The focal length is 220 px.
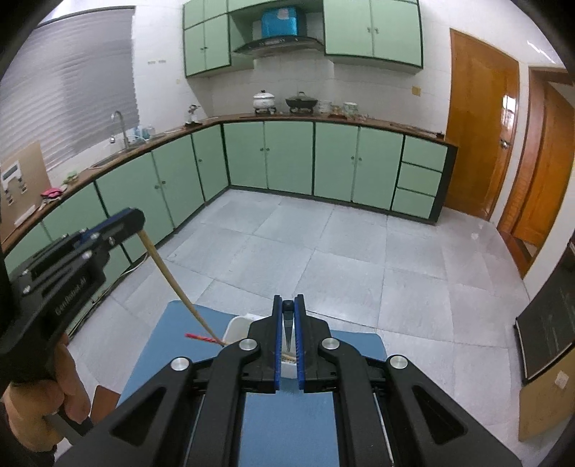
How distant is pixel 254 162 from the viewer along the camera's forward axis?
204.0 centimetres

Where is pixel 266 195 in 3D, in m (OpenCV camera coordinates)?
(-0.209, -0.486, 2.171)

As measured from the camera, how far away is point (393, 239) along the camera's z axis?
158.6cm

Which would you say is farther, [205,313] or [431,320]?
[431,320]

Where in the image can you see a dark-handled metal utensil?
(288, 328)

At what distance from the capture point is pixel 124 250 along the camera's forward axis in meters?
1.262

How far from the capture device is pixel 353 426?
4.2 cm

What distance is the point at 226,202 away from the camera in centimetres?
210.3

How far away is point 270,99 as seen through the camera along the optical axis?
1.808 meters

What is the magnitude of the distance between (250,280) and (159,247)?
34.37 inches

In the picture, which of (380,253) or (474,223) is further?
(474,223)

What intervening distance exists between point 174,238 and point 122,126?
111.6 cm

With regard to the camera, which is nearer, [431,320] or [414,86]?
[431,320]

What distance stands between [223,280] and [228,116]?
184.0cm

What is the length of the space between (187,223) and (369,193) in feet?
5.375

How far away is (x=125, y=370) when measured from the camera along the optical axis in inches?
30.72

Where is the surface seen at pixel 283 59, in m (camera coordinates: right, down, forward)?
(-0.045, -1.942, 1.708)

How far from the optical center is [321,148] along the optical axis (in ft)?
5.640
